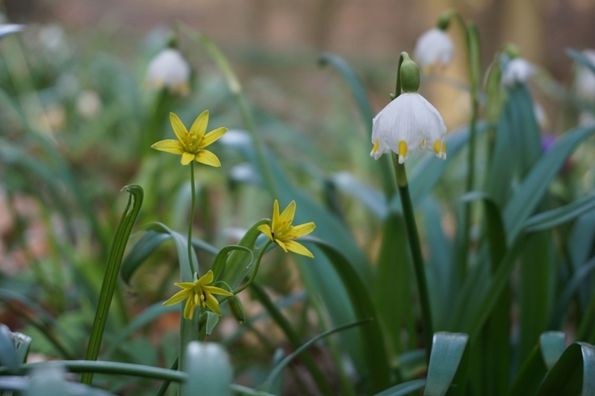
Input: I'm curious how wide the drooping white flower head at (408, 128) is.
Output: It measures about 0.9 in.
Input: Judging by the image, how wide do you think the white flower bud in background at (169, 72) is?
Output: Looks like 0.8 in.
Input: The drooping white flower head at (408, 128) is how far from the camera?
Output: About 9.8 in from the camera.
